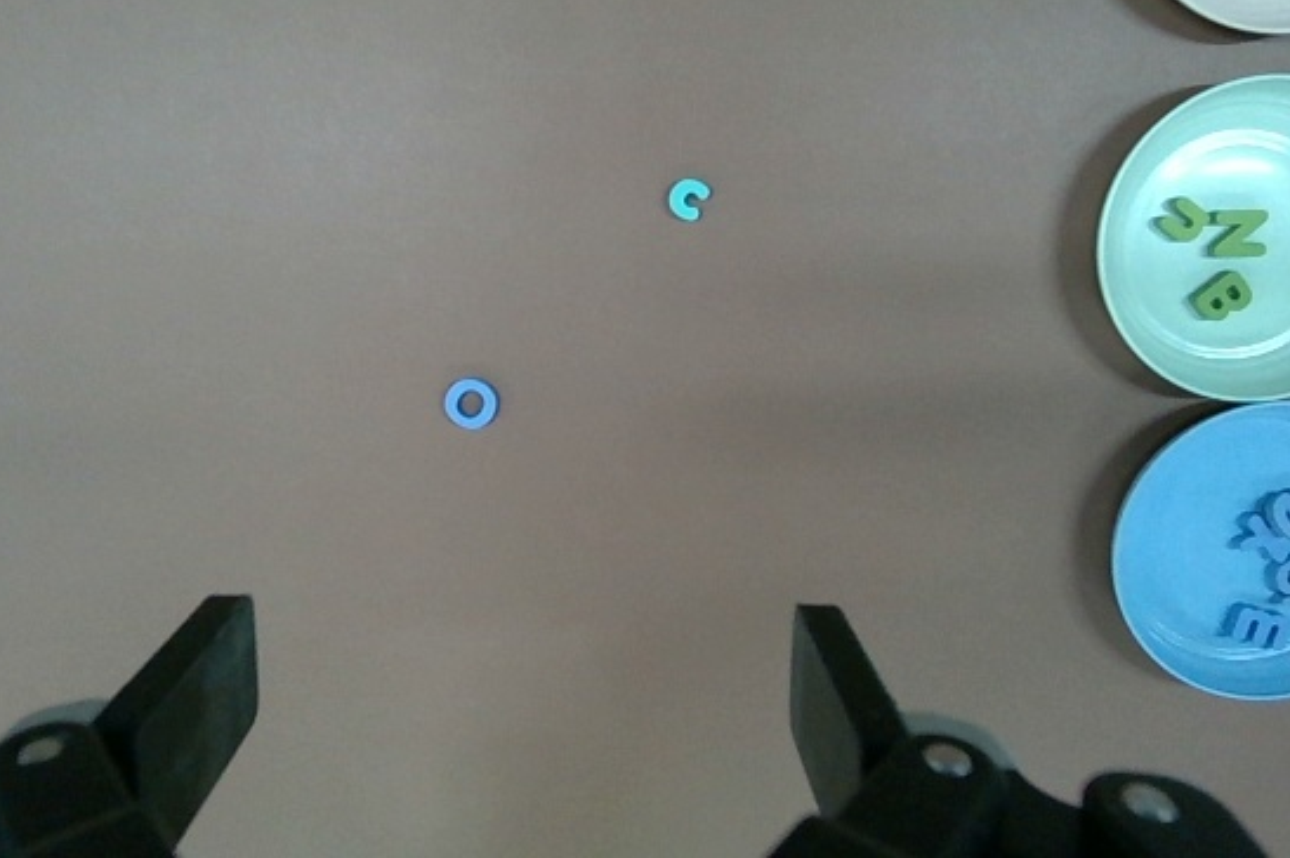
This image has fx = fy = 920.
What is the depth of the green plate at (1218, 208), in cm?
56.6
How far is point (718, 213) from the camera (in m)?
0.577
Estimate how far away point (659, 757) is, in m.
0.622
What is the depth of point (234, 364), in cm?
59.4
